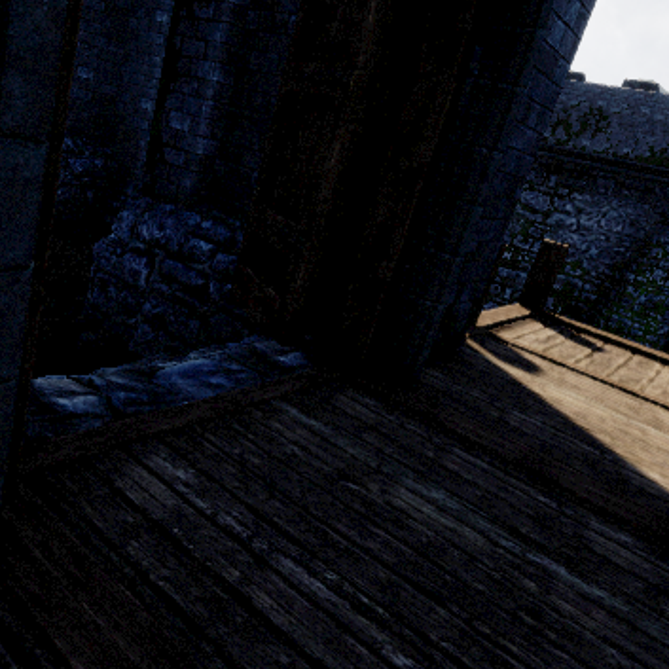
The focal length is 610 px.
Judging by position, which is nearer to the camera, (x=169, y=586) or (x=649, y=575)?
(x=169, y=586)

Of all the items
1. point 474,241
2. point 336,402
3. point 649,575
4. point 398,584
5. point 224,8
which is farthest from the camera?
point 224,8

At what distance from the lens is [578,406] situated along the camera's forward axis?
566 centimetres

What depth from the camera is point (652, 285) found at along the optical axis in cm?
2465

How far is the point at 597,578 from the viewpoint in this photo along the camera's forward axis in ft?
10.3

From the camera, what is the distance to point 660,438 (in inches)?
215

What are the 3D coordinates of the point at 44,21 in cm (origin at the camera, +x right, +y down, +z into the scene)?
(-72, -77, 139)

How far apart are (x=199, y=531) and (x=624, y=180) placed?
26648 millimetres

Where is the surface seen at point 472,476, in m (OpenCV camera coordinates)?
(0.77, 0.83, 3.73)

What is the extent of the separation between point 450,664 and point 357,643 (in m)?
0.34

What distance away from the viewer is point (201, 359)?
417 cm

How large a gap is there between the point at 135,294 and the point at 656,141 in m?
24.0

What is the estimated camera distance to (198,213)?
6.52 m

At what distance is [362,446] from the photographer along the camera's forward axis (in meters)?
3.65

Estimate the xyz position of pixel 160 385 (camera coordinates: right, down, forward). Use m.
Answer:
(-1.11, 0.32, 3.67)

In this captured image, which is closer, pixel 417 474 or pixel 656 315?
pixel 417 474

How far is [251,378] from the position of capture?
408 centimetres

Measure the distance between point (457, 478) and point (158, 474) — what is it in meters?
1.76

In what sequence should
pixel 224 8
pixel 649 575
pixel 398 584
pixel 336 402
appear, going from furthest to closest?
pixel 224 8 > pixel 336 402 > pixel 649 575 > pixel 398 584

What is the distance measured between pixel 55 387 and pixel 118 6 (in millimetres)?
10099

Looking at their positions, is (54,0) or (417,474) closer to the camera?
(54,0)

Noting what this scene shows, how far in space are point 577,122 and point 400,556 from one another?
26624 mm

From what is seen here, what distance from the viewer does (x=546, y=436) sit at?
15.5 ft
